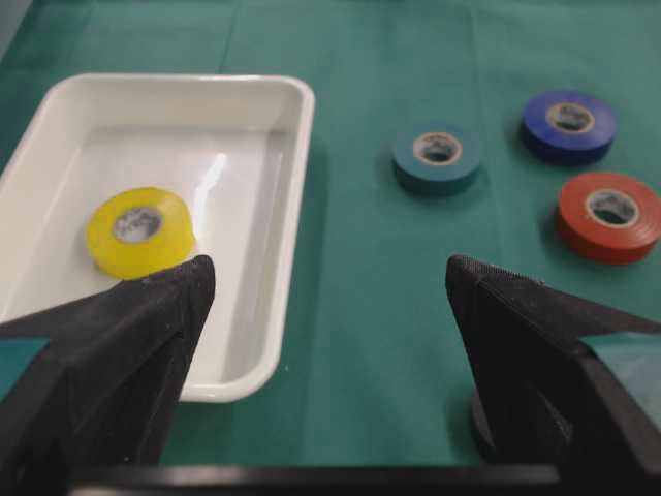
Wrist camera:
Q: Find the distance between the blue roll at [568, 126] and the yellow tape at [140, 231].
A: 35.6 cm
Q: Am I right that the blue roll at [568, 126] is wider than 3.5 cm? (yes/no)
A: yes
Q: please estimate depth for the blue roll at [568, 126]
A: 54.8 cm
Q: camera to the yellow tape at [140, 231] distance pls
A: 48.1 cm
